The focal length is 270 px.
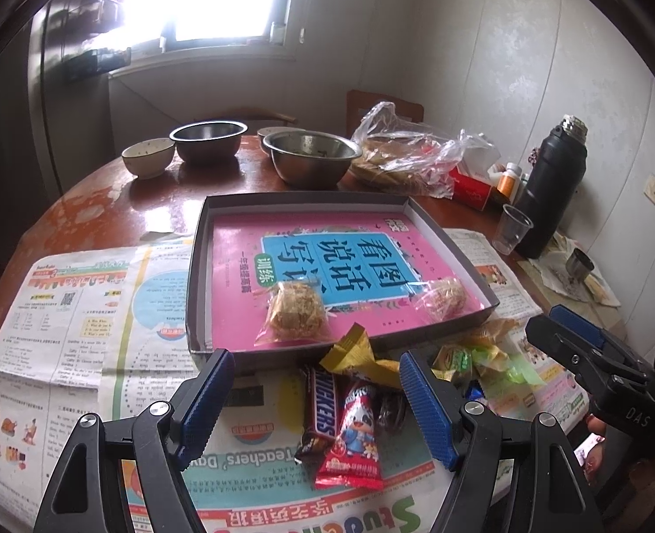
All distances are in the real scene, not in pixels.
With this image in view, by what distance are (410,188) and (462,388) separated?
404 millimetres

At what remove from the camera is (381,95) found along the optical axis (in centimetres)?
111.4

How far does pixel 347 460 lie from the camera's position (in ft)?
0.424

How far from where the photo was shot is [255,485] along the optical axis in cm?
13.5

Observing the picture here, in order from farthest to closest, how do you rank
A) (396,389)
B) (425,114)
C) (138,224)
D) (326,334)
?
(425,114) → (138,224) → (326,334) → (396,389)

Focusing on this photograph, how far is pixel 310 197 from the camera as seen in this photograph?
1.203 ft

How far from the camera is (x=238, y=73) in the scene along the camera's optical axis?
3.307 ft

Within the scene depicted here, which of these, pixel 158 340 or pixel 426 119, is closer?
pixel 158 340

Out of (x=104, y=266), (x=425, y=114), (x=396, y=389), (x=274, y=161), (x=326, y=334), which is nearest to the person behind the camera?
(x=396, y=389)

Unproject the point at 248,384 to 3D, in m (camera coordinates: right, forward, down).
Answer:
(-0.061, 0.192, 0.091)

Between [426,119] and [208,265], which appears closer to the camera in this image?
[208,265]

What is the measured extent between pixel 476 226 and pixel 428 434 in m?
0.498

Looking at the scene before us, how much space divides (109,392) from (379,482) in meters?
0.214

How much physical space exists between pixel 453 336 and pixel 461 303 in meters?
0.039

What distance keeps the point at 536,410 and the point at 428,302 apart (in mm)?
185

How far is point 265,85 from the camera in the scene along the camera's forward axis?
3.593 feet

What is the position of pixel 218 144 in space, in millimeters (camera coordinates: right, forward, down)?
(-205, 454, -236)

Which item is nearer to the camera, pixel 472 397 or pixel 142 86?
pixel 472 397

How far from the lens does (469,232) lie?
44.5 cm

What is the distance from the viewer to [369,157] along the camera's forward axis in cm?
48.1

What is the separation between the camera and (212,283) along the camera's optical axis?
249mm

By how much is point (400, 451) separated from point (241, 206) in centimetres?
32.8

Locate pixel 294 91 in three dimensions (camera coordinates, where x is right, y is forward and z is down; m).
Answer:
(-0.160, 1.166, -0.884)
